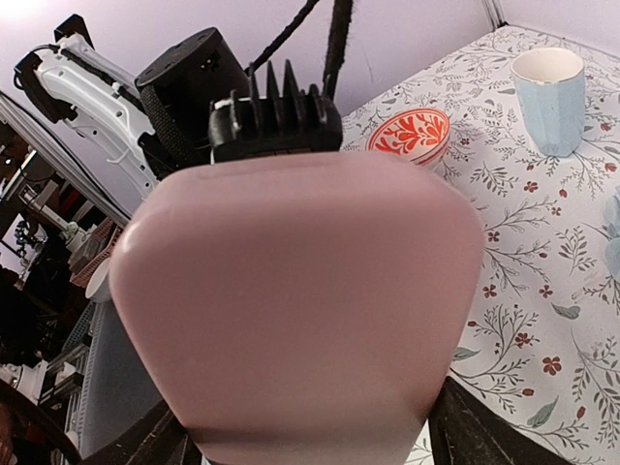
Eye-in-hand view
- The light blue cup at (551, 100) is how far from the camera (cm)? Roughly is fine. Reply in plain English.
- The range from the camera to the light blue cup at (551, 100) is 25 centimeters.
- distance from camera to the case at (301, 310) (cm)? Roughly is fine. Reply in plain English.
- In camera coordinates, the case at (301, 310) has a depth of 6 centimeters.
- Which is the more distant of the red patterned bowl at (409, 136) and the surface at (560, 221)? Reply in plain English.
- Comparing how far the red patterned bowl at (409, 136) and the surface at (560, 221) are from the camera, the farther is the red patterned bowl at (409, 136).
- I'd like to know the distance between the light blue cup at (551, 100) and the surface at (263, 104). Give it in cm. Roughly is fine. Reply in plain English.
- The light blue cup at (551, 100) and the surface at (263, 104) are 31 centimeters apart.
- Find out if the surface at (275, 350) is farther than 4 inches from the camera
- No
